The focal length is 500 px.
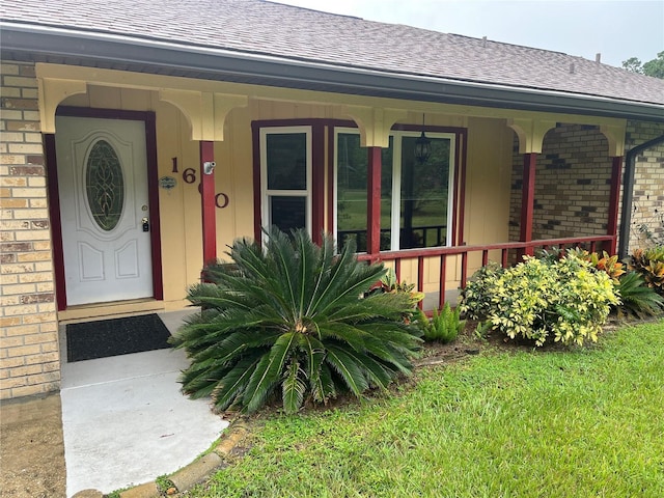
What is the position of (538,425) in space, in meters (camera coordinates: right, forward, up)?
(1.34, 3.23, -1.14)

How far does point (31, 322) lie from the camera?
3650 mm

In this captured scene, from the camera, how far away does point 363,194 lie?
22.0 feet

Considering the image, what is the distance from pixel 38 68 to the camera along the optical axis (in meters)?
3.57

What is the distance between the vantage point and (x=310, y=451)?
116 inches

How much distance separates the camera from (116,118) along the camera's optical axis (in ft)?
17.8

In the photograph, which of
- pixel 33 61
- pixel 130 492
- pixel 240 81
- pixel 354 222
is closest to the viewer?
pixel 130 492

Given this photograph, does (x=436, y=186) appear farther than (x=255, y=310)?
Yes

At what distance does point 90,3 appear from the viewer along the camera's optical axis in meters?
4.06

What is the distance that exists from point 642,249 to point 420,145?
11.4 feet

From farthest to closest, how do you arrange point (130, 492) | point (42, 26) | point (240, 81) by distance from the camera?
point (240, 81)
point (42, 26)
point (130, 492)

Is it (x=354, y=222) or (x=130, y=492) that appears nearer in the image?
(x=130, y=492)

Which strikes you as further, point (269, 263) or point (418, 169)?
point (418, 169)

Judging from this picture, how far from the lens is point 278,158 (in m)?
6.23

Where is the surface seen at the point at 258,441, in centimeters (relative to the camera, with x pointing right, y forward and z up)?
(-45, 306, -118)

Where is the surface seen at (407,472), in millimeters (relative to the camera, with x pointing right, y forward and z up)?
(412, 2740, -1225)

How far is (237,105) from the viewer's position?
14.2 feet

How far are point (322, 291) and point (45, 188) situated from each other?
2175 mm

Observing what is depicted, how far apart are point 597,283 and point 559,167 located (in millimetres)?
2987

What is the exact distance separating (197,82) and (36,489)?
9.97 ft

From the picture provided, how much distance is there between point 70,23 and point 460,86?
322 centimetres

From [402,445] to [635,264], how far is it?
5.27 m

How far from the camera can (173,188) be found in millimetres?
5773
